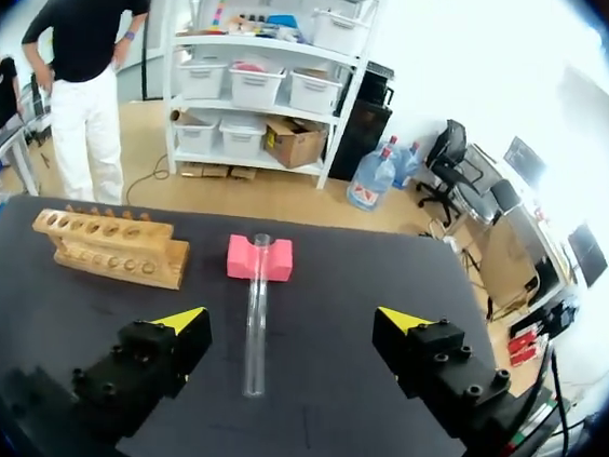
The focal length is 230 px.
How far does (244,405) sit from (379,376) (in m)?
0.17

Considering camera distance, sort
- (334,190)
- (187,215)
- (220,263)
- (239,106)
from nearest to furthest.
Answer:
(220,263)
(187,215)
(239,106)
(334,190)

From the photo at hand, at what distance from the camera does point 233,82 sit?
1.00 metres

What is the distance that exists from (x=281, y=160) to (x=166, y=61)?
1.03 metres

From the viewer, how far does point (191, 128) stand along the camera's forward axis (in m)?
1.26

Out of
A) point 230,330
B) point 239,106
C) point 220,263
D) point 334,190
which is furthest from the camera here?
point 334,190

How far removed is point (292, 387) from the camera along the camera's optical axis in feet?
0.67

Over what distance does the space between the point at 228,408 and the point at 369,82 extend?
185.3 cm

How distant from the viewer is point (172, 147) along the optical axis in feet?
4.38

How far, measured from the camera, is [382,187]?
5.001 feet

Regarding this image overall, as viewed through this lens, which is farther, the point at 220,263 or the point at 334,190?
the point at 334,190

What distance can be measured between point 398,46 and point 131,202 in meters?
2.29

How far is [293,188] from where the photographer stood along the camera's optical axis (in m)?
1.65

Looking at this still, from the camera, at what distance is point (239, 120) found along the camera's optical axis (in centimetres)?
138.4

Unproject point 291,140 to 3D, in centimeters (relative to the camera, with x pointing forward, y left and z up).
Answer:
(136.6, 8.3, 55.3)

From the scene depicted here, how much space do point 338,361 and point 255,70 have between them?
1.24 m

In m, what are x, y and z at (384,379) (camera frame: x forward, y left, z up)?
(0.228, -0.103, -0.190)

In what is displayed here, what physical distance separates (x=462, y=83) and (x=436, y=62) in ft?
1.13

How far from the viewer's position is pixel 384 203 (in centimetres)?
181.7

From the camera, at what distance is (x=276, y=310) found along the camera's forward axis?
0.874ft

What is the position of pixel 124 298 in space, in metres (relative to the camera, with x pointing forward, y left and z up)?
(0.213, 0.228, -0.089)

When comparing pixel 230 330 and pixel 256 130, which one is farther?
pixel 256 130

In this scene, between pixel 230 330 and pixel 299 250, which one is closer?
pixel 230 330
